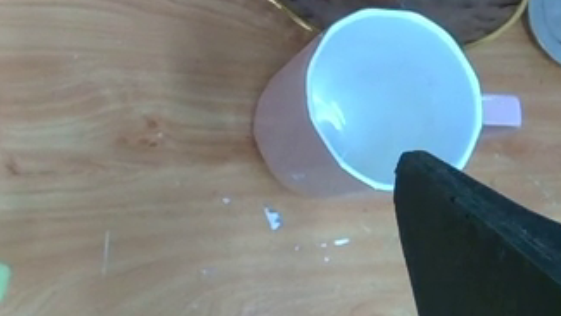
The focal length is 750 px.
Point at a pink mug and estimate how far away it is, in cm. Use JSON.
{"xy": [371, 99], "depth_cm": 38.5}
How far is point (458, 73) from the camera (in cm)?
33.6
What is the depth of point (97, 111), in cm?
40.9
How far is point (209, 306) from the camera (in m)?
0.395
